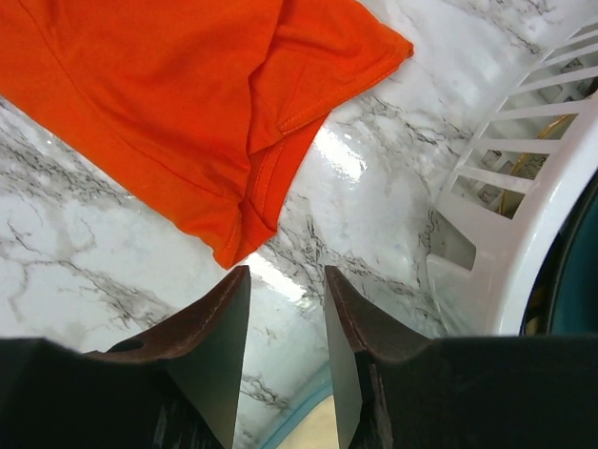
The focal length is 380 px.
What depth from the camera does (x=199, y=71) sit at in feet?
0.880

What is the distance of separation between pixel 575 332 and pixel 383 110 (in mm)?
195

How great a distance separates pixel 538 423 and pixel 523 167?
0.209 metres

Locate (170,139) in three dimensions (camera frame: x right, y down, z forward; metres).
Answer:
(-0.095, -0.063, 0.278)

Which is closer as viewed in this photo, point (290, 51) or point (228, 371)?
point (228, 371)

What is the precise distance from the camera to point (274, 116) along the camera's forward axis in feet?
0.894

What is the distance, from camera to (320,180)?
0.304 meters

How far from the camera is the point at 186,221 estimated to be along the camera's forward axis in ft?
0.950

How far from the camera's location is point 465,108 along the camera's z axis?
0.959 ft

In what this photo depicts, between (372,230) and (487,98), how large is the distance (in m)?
0.137

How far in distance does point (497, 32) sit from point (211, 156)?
0.235 m

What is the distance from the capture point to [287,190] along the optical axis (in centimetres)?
30.2

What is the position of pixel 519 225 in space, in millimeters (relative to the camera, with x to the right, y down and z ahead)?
(100, 0, 168)

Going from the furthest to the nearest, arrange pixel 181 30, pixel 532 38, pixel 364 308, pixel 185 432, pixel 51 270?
pixel 51 270, pixel 532 38, pixel 181 30, pixel 364 308, pixel 185 432

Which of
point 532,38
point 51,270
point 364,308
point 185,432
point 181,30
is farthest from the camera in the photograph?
point 51,270

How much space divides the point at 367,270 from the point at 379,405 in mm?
276

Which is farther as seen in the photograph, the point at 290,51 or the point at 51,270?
the point at 51,270

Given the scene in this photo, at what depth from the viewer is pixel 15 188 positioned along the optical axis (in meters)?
0.296

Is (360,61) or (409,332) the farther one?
(360,61)

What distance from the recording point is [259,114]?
272mm

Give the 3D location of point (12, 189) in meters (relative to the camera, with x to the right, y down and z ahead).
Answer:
(-0.228, -0.028, 0.296)

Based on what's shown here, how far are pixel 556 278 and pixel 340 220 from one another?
0.158 metres

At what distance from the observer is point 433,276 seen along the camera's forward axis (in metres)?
0.294
